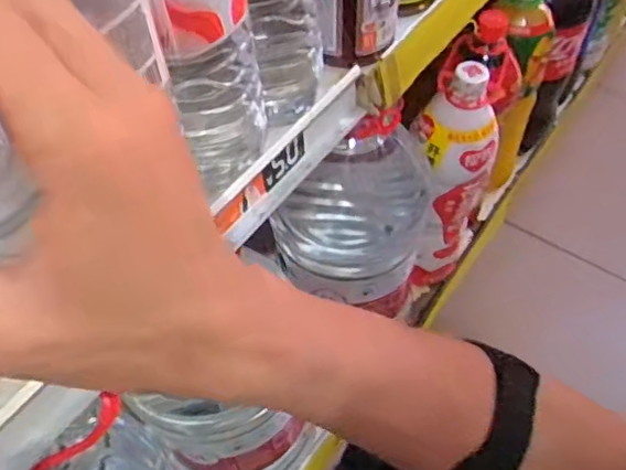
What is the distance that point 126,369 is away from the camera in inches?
7.28

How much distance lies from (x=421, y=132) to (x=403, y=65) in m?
0.090

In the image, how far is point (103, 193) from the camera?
0.539ft

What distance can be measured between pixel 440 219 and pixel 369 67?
10.83 inches

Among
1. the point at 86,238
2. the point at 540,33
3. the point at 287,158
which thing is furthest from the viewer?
the point at 540,33

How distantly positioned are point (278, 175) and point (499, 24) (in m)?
0.347

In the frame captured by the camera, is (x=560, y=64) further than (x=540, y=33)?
Yes

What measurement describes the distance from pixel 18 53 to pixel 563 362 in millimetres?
1217

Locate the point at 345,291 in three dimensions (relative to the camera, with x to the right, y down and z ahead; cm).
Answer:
(3.2, 5.6, 62.0)

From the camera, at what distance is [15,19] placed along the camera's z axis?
6.25 inches

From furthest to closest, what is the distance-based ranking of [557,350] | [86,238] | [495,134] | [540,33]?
[557,350], [540,33], [495,134], [86,238]

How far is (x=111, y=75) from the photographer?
6.94 inches

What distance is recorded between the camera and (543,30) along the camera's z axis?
70.2 cm

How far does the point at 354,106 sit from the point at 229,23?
0.168m

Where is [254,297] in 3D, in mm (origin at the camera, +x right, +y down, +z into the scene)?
(-21, 22, 225)

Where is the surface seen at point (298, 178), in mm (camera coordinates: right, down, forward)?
(-10, -39, 432)

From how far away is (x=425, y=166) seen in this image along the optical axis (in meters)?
0.595

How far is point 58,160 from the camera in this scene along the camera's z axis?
0.159 metres

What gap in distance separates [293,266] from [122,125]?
454 millimetres

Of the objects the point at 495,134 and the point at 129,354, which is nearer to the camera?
the point at 129,354

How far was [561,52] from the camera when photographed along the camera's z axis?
0.788 m

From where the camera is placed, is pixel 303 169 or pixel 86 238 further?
pixel 303 169

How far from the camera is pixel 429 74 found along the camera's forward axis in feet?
2.277
